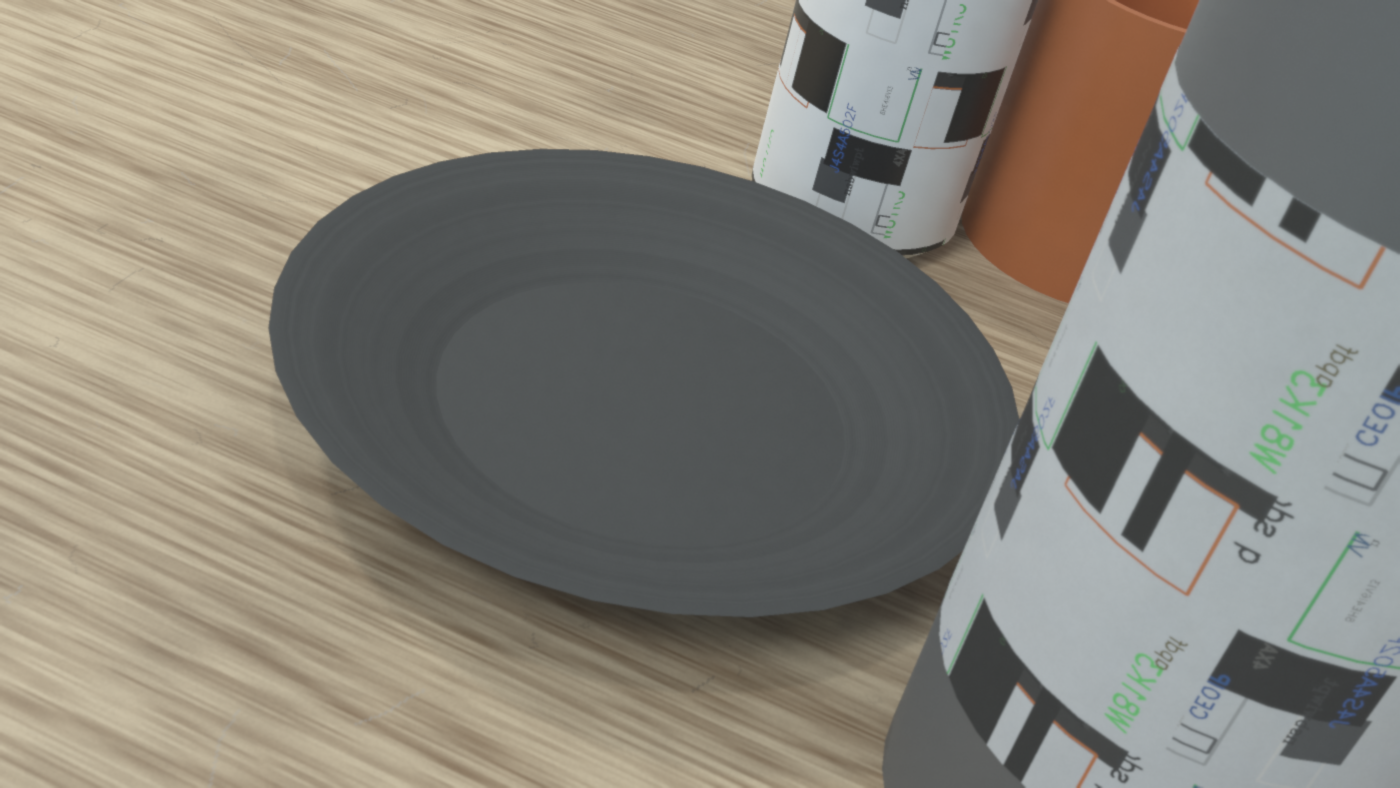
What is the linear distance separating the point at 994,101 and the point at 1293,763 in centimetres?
25.4

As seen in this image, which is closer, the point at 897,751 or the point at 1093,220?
the point at 897,751

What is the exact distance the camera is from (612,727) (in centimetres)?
30.0

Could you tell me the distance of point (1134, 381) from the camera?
0.219 metres

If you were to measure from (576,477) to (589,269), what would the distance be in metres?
0.087

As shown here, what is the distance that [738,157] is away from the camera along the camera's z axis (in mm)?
501

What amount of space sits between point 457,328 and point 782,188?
0.122m

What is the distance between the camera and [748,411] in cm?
38.4

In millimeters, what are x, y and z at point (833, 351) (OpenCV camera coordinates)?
(36, -12, 408)

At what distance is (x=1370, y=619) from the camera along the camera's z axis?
21.1 cm

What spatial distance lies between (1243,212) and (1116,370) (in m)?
0.034

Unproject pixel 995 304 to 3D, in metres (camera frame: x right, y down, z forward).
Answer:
(0.091, -0.027, 0.459)

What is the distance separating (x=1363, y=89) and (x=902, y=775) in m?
0.162

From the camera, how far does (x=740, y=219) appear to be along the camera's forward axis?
0.434 meters

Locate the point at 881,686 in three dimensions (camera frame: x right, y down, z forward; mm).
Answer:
(39, 63, 323)

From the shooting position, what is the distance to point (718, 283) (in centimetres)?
42.4

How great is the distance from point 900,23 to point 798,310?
0.275 ft

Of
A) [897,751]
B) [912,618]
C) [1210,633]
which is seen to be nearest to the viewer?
[1210,633]

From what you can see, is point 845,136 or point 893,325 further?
point 845,136

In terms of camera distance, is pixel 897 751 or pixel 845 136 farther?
pixel 845 136

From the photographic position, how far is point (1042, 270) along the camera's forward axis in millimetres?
467

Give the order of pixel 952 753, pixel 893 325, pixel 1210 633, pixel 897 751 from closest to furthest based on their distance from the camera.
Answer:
1. pixel 1210 633
2. pixel 952 753
3. pixel 897 751
4. pixel 893 325

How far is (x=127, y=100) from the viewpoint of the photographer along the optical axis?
0.450m
